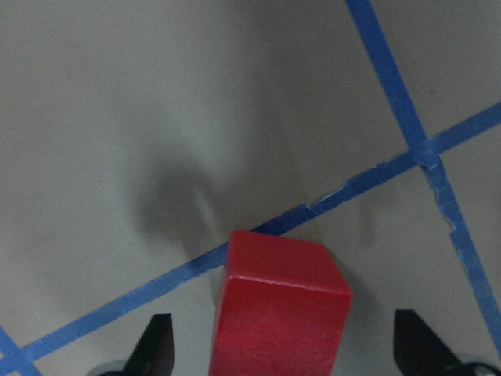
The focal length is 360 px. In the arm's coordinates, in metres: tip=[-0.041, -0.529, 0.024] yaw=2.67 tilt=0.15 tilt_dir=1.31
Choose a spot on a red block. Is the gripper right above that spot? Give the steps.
Red block: at (286, 295)
Going straight down, the gripper lands at: (280, 319)
Offset right in the picture: about -0.001 m
Offset up in the picture: about 0.025 m
Picture right, in the arm's axes = (cos(yaw), sin(yaw)) = (cos(2.67), sin(2.67)) = (-0.891, 0.454)
Picture up, in the arm's axes = (-sin(yaw), cos(yaw)) = (-0.454, -0.891)
Move = offset right * picture right + offset up * picture up = -0.001 * (-0.891, 0.454) + 0.025 * (-0.454, -0.891) = (-0.010, -0.023) m
New position = tip + move = (-0.041, -0.529) + (-0.010, -0.023) = (-0.051, -0.552) m
Length of the move = sqrt((-0.010)^2 + (-0.023)^2) = 0.025 m
Lined up (within 0.02 m)? 0.025 >= 0.02, so no
